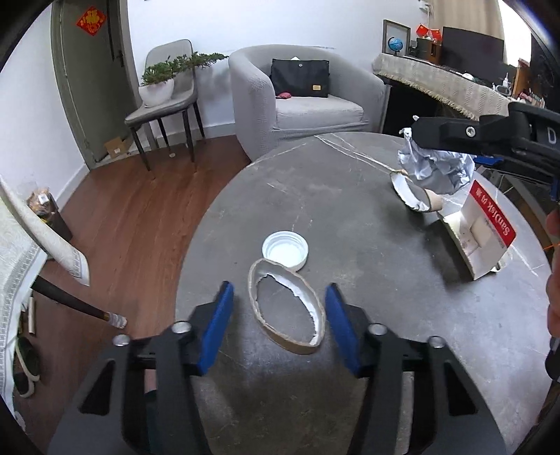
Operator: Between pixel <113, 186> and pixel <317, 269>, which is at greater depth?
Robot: pixel <113, 186>
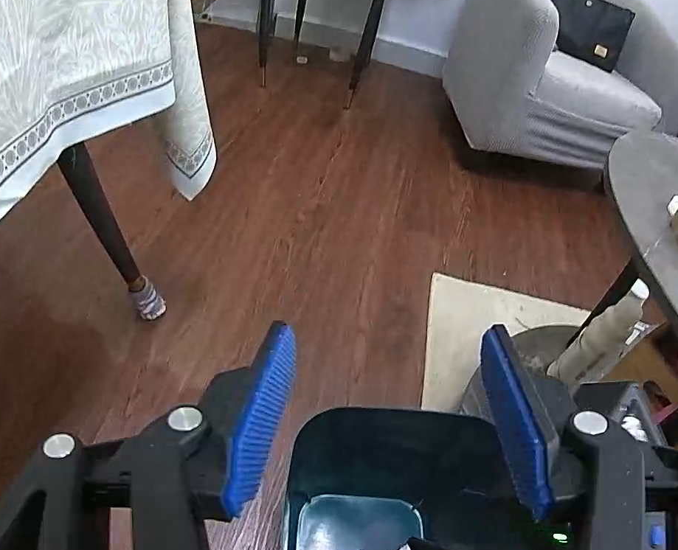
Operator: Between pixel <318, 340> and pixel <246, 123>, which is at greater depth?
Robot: pixel <246, 123>
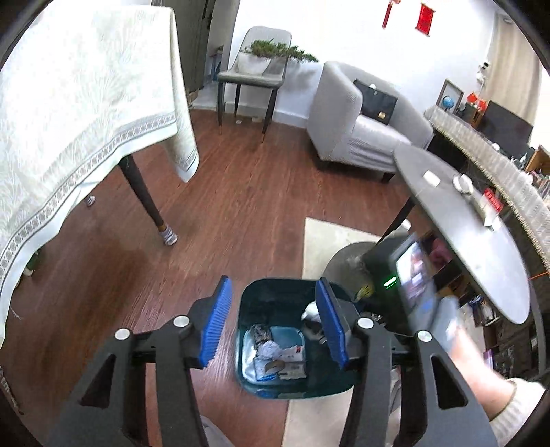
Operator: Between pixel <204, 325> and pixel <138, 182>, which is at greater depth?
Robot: pixel <138, 182>
